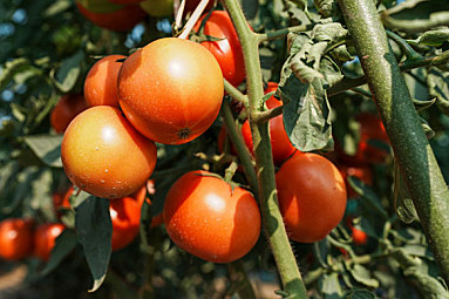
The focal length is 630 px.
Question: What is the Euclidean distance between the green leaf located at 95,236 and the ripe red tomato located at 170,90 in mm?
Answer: 140

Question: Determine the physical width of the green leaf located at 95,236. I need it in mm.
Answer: 24

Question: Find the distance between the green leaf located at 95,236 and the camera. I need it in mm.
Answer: 457

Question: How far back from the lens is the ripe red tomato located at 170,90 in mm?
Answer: 381

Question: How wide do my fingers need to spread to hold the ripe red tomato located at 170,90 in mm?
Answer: 65

